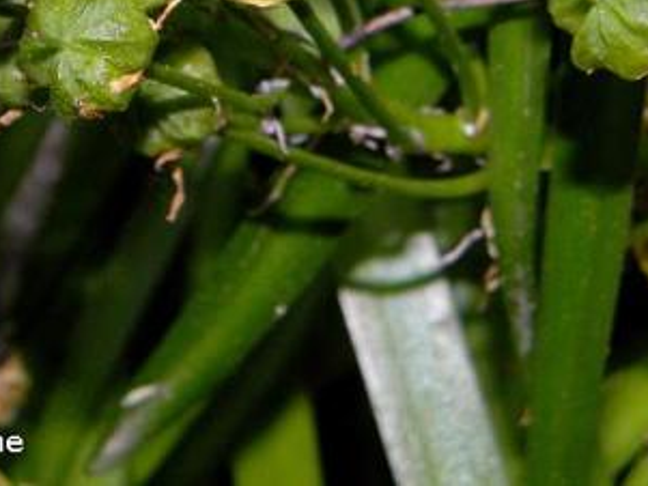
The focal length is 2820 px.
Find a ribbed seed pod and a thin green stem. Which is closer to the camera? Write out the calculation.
Ribbed seed pod: at (627, 13), depth ≈ 17.3 cm
Thin green stem: at (362, 173), depth ≈ 19.4 cm
Depths: 17.3 < 19.4
Closer to the camera: ribbed seed pod
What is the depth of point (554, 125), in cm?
20.2
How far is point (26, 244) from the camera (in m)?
0.246
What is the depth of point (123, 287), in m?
0.232
